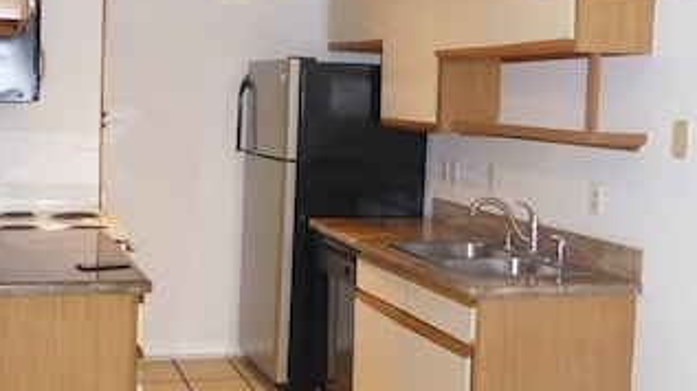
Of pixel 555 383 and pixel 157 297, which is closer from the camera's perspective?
pixel 555 383

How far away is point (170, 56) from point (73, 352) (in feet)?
8.70

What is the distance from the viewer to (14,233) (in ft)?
12.6

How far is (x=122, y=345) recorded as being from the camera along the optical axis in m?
2.95

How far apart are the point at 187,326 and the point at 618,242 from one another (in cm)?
273

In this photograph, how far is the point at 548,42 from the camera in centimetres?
333

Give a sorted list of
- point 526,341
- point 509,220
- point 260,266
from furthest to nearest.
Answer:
1. point 260,266
2. point 509,220
3. point 526,341

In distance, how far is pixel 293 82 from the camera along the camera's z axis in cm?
476

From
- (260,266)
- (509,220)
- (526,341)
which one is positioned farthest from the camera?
(260,266)

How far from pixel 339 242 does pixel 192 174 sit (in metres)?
1.29

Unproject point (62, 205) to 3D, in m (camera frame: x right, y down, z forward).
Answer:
(-1.32, 0.05, 4.71)

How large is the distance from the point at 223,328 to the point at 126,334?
8.56ft

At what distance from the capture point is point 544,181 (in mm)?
3962

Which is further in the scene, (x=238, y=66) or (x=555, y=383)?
(x=238, y=66)

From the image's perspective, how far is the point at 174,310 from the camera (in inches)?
214

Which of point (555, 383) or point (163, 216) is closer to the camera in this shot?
point (555, 383)

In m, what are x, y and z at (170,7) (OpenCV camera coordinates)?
(-0.91, -0.96, 5.24)

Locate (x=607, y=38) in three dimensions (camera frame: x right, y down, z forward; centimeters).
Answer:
(80, -48, 320)

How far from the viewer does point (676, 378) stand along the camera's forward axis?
3.16 m

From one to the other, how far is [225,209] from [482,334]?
2.56 meters

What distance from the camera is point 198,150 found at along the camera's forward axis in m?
5.39

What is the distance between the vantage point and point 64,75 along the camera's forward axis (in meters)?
4.67

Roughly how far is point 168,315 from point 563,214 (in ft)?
8.04
